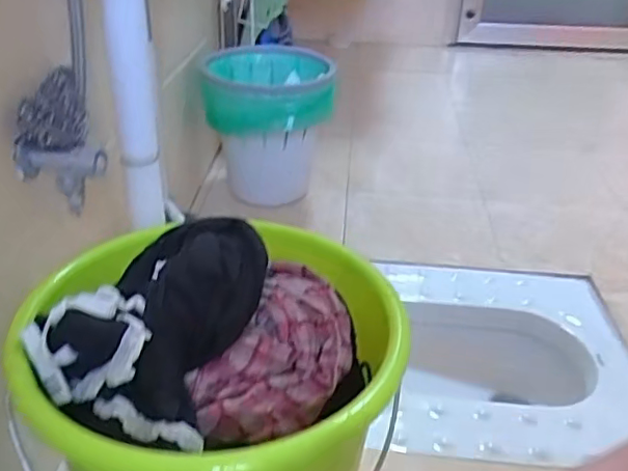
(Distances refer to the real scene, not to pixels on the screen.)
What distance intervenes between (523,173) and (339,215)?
0.675 m

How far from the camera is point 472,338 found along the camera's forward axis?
101.3 cm

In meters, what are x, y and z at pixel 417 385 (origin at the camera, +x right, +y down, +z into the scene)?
(0.179, 0.259, 1.040)

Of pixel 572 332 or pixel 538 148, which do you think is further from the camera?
pixel 538 148

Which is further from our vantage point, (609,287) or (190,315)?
(609,287)

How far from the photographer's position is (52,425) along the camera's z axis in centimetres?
39.2

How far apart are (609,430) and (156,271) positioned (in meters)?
0.629

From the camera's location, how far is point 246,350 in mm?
501

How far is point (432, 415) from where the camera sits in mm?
809

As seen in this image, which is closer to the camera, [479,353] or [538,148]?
[479,353]

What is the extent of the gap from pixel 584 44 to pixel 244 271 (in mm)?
2127

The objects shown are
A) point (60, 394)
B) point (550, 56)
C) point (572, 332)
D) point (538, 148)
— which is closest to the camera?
point (60, 394)

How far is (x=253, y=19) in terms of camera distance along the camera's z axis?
4.346ft

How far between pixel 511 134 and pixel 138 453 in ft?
5.142

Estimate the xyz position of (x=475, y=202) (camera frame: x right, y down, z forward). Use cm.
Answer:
(34.5, -7.0, 128.8)

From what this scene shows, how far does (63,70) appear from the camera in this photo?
63.9 cm

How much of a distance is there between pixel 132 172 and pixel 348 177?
2.143 feet

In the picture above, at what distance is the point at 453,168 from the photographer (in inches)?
65.78

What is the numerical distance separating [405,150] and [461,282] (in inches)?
25.75

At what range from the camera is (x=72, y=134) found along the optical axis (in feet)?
1.943

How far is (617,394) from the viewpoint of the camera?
86.2cm

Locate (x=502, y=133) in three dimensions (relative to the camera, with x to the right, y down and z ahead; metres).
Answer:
(0.538, -0.291, 1.723)

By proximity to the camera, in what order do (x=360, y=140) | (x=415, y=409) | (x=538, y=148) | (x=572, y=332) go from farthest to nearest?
(x=538, y=148), (x=360, y=140), (x=572, y=332), (x=415, y=409)
